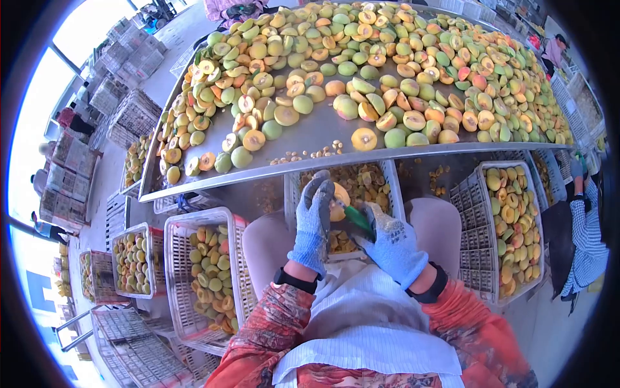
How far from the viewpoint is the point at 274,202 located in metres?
0.907

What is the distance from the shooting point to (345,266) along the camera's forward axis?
602 mm

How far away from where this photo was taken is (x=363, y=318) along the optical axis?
0.956ft

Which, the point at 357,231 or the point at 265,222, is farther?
the point at 265,222

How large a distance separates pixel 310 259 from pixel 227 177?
32.8 cm

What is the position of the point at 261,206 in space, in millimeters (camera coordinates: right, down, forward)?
(-238, 35, 914)

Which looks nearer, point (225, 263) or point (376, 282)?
point (376, 282)

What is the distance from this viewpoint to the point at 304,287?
271mm

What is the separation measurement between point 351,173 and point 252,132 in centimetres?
40.0

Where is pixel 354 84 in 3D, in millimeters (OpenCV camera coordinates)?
(118, -318, 474)

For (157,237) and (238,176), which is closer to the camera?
(238,176)

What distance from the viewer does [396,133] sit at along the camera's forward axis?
42.4 centimetres

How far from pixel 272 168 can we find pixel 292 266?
0.263m

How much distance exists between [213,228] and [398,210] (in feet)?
2.296

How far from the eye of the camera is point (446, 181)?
0.799m

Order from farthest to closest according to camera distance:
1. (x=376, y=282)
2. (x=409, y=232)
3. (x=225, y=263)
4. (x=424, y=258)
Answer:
(x=225, y=263), (x=376, y=282), (x=409, y=232), (x=424, y=258)

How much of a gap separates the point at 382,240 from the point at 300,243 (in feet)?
0.383

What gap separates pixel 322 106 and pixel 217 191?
71.3 cm

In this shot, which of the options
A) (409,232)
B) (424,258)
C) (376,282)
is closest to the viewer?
(424,258)

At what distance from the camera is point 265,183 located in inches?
36.62

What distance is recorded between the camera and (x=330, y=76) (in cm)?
59.3

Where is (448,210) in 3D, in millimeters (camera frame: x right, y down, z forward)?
(330, 27, 397)

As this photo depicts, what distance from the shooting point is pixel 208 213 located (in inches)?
24.55
